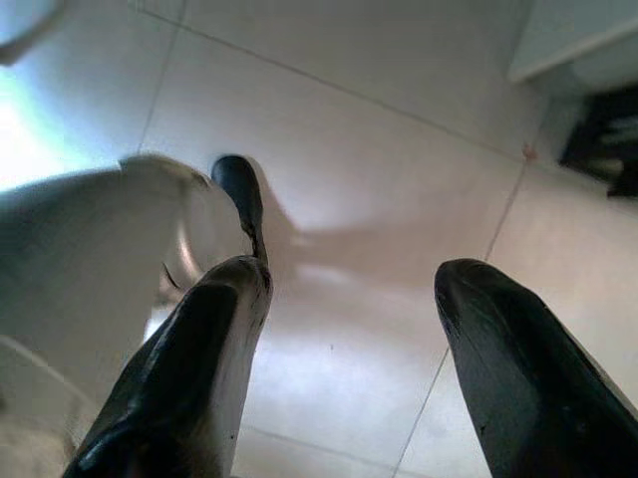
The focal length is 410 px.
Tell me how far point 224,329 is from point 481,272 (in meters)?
0.056

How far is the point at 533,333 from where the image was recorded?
0.066 metres

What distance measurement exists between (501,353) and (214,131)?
23.09 inches

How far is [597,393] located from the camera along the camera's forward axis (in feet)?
0.193

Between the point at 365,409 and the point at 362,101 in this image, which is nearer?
the point at 362,101

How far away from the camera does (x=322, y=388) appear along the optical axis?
0.682 meters

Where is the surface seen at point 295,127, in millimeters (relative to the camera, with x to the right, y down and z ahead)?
(-34, -163, 602)

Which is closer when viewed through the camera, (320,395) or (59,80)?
(59,80)

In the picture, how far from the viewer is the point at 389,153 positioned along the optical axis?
618 millimetres

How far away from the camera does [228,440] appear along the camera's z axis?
2.89 inches

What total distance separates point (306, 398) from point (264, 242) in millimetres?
284

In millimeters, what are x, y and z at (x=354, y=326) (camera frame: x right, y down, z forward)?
(61, 152, 664)

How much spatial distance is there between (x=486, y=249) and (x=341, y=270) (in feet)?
0.799

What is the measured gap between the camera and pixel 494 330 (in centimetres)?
7.2

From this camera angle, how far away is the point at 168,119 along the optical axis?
59.0cm

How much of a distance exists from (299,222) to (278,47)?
0.860ft

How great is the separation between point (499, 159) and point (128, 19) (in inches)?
23.52

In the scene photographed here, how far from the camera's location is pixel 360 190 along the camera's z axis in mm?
625

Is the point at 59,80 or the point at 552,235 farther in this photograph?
the point at 552,235

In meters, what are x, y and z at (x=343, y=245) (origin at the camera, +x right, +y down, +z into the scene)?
(0.041, 0.017, 0.638)

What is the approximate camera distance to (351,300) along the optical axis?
2.151 feet
